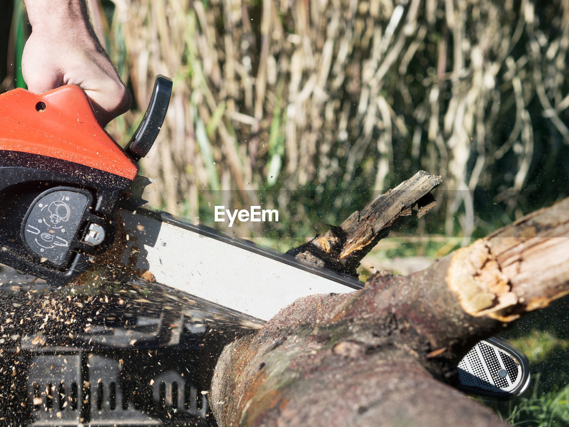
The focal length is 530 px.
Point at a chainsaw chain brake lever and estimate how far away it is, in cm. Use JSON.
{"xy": [150, 119], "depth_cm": 55.0}
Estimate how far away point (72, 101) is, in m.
0.529
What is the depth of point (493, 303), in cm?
36.5
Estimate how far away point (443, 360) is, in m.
0.401
